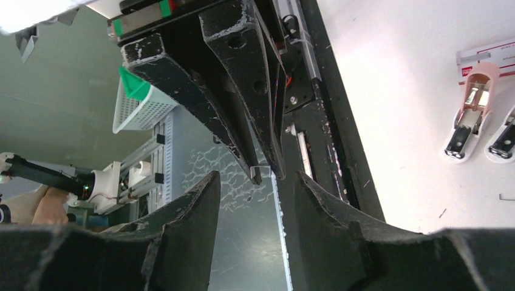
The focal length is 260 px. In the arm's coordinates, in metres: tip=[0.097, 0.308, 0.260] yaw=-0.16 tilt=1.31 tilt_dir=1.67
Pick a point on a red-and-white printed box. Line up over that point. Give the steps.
Red-and-white printed box: pixel (496, 53)
Where the gripper would land: (396, 205)
Gap right in the image ≈ 0.129 m
Gap up in the image ≈ 0.153 m
Image right, in the arm's axes = (cos(yaw), sin(yaw)) = (cos(-0.16), sin(-0.16)) = (0.987, -0.159)
Image up, in the arm's axes = (-sin(yaw), cos(yaw)) = (0.159, 0.987)
Move = gap right · image right + gap up · image up = 0.129 · (0.987, -0.159) + 0.153 · (0.159, 0.987) = (0.152, 0.131) m
New position = tip + move = (0.097, 0.308) + (0.152, 0.131) = (0.249, 0.439) m
Length of the move = √(0.152² + 0.131²) = 0.201 m
Lined up to begin with (within 0.02 m)? 0.201 ≥ 0.02, so no
